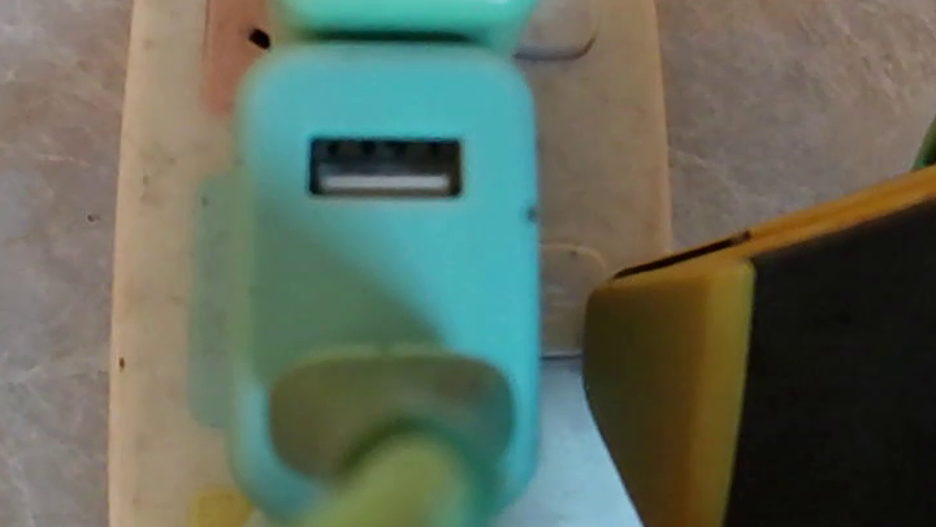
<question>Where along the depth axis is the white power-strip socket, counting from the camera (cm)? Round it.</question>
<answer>12</answer>
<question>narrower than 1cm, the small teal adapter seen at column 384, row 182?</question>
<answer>No</answer>
